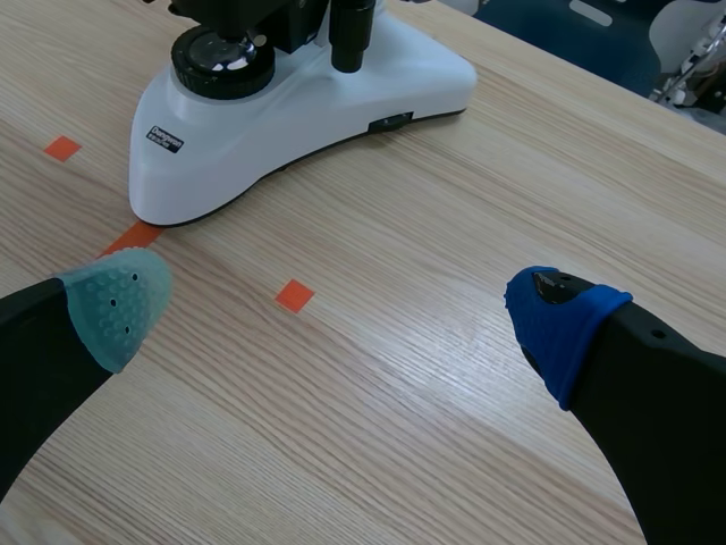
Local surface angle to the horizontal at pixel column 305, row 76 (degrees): 40
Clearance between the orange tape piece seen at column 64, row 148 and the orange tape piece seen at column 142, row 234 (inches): 3
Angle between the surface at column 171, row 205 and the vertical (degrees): 21
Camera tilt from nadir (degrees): 29
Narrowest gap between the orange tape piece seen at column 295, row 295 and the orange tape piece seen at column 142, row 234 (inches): 4
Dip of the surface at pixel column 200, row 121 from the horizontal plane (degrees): 38
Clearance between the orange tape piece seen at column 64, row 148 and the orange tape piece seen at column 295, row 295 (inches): 8
